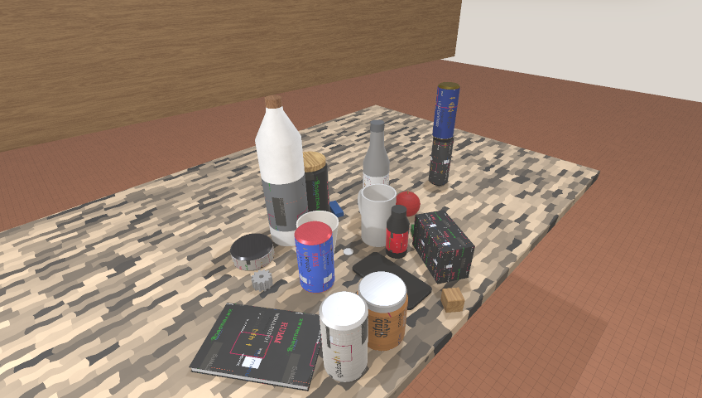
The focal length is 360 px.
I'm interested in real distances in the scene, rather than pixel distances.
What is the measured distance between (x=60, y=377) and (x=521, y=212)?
94.1 cm

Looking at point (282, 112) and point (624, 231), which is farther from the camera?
point (624, 231)

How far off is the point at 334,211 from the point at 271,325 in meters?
0.345

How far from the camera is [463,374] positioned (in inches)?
47.21

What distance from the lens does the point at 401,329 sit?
1.799ft

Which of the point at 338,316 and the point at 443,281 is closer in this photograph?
the point at 338,316

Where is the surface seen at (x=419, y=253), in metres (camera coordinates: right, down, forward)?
(0.142, 0.112, 0.747)

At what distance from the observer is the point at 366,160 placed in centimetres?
79.7

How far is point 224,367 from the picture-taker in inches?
20.90

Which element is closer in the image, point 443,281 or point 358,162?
point 443,281

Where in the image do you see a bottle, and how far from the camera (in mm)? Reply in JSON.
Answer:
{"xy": [397, 232], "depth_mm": 707}

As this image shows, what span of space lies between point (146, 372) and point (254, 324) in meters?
0.166

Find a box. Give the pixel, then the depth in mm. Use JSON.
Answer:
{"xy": [442, 246], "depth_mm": 651}

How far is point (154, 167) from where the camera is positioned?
2508mm

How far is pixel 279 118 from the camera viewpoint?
0.656 meters

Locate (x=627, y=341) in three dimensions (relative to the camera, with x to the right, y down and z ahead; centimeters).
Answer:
(99.6, 51.1, 129.5)

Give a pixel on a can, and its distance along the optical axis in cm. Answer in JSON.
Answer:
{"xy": [252, 251], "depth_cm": 71.5}

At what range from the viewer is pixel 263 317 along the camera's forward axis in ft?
1.989

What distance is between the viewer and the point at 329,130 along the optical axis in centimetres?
134.4

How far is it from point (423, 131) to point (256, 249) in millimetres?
833
